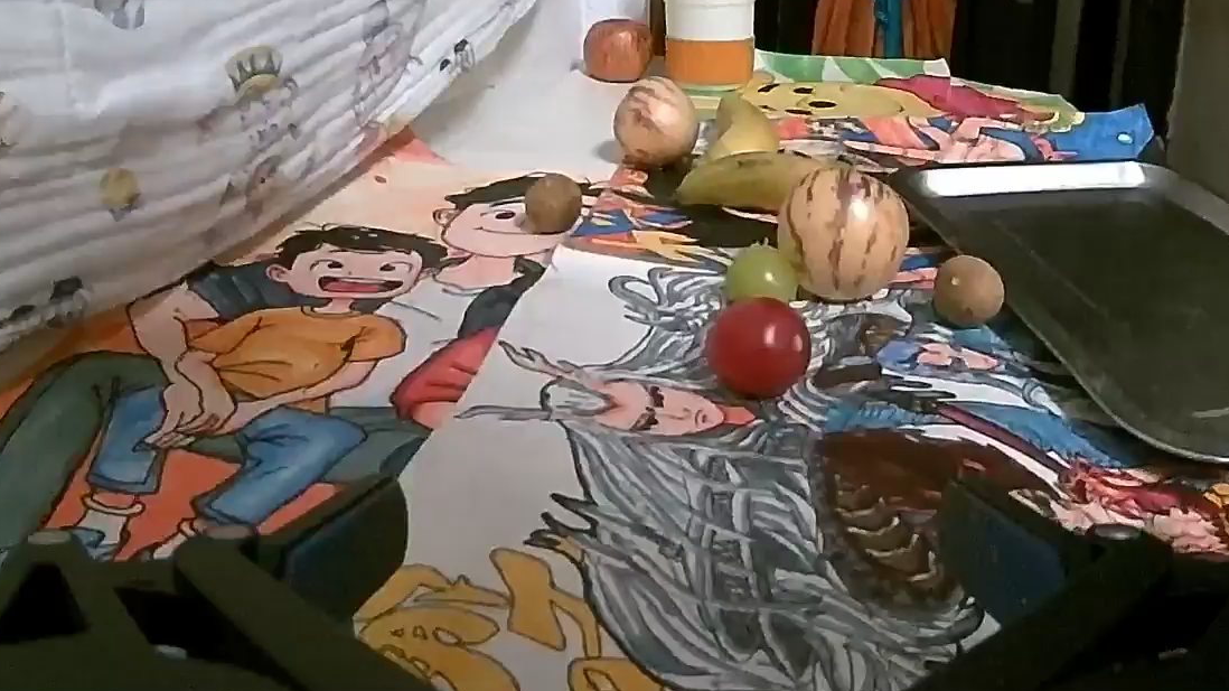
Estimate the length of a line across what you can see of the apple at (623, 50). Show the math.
Physical span ≈ 6.4 cm
Edge pixels: (582, 50), (651, 50)
Span in pixels = 651 - 582 = 69 px
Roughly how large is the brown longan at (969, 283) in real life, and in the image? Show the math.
Physical span ≈ 2.7 cm
Edge pixels: (964, 327), (973, 257)
Span in pixels = √((973 - 964)² + (327 - 257)²) = 71 px
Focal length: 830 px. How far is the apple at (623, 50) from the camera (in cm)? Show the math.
Depth = focal length · physical span / span in pixels = 830 · 6.4 / 69 = 77.0 cm
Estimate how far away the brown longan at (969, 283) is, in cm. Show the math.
Depth = focal length · physical span / span in pixels = 830 · 2.7 / 71 = 31.6 cm
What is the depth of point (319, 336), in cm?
28.2
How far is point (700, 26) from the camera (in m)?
0.709
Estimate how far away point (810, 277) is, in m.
0.318
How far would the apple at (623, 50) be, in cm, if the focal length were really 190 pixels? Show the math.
Depth = focal length · physical span / span in pixels = 190 · 6.4 / 69 = 17.6 cm
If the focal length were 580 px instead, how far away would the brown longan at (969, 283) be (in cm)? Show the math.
Depth = focal length · physical span / span in pixels = 580 · 2.7 / 71 = 22.1 cm
